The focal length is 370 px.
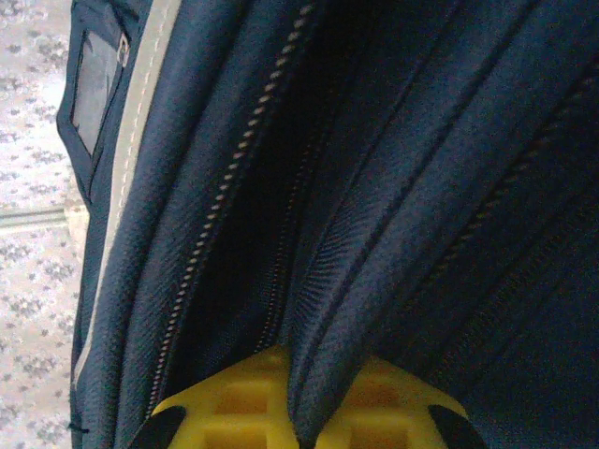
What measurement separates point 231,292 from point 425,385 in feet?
0.139

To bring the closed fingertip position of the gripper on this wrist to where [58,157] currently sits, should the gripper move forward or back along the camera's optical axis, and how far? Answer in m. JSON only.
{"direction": "forward", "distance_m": 0.546}

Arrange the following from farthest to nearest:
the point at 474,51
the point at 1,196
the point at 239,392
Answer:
the point at 1,196 → the point at 239,392 → the point at 474,51

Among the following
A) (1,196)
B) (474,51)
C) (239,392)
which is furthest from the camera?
(1,196)

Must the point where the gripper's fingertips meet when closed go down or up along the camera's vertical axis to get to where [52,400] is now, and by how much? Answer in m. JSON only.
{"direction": "down", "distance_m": 0.282}

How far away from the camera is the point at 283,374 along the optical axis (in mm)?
73

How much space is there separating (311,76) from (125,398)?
2.95 inches

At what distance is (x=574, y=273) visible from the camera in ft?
0.263

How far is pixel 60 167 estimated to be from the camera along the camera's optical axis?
0.666 metres

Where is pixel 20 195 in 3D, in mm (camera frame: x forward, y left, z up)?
(696, 540, 56)

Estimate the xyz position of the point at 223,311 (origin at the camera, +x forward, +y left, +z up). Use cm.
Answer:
(7.9, 1.7, -1.9)

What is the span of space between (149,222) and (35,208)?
2.843ft

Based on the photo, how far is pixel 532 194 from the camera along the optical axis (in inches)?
2.90

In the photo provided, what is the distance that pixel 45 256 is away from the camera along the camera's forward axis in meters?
0.745

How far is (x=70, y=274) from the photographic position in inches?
29.73

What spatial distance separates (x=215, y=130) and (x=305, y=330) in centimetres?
3.5

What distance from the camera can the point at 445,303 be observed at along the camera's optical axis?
0.275 feet

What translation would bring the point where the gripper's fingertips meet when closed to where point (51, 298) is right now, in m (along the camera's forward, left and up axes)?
(0.626, 0.497, -0.112)

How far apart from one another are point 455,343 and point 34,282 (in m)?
0.847

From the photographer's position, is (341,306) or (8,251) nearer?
(341,306)

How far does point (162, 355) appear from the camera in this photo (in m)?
0.074

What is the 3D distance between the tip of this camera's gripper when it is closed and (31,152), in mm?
692

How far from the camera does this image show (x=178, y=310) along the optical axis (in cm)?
7.0

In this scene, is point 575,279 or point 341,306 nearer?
point 341,306

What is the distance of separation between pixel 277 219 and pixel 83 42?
0.304 metres

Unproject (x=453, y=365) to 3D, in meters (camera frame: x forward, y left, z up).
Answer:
(0.088, -0.037, -0.034)

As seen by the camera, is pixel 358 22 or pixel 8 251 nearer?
pixel 358 22
